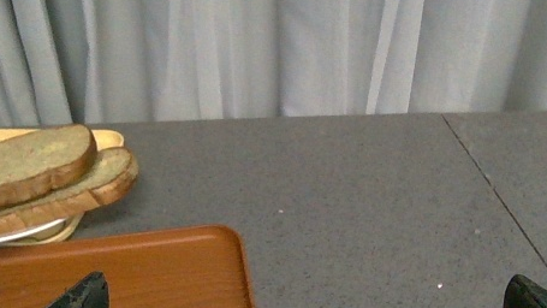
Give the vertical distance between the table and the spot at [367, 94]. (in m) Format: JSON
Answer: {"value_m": 0.037}
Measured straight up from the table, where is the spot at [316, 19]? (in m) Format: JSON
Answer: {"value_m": 0.146}
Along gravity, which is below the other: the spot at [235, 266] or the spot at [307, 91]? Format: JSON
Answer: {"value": "spot at [235, 266]"}
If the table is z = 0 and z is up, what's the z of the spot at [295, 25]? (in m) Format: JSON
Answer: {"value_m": 0.137}
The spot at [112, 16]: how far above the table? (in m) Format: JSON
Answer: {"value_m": 0.145}
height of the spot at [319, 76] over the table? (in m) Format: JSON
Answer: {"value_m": 0.067}
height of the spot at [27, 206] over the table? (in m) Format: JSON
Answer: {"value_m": 0.041}
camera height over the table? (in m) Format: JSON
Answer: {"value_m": 0.314}
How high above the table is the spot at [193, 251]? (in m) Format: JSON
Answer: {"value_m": 0.000}
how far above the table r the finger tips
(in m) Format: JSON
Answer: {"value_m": 0.239}
